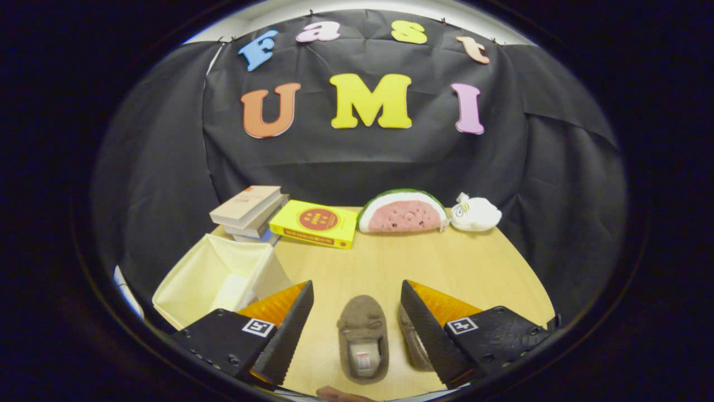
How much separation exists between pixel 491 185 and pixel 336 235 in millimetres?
892

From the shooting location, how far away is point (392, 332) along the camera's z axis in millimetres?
262

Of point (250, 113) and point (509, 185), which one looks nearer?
point (250, 113)

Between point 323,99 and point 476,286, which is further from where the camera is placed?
point 323,99

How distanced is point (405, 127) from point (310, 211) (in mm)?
583

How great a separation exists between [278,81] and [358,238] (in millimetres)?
921

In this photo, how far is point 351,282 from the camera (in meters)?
0.41

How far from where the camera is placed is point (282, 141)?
0.75 meters

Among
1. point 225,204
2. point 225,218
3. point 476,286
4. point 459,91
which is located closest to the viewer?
point 476,286

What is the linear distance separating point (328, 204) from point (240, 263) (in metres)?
0.62

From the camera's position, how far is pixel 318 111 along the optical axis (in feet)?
2.30

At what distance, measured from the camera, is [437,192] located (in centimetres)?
86.9

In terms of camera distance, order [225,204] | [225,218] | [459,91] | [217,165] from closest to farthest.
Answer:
1. [225,218]
2. [225,204]
3. [459,91]
4. [217,165]

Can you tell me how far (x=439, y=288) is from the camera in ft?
1.20

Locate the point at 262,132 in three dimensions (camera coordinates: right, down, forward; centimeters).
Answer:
(-49.5, -40.8, 72.4)

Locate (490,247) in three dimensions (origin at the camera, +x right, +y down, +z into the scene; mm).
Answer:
(447, 173, 490)

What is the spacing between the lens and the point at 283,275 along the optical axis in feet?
1.04

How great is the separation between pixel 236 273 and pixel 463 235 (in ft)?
2.42

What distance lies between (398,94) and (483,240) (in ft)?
2.55

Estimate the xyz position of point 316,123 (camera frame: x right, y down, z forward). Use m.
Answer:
(-0.208, -0.422, 0.726)

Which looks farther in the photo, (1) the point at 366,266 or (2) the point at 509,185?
(2) the point at 509,185

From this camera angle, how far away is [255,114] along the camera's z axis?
67.4cm

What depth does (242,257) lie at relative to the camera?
0.980 feet
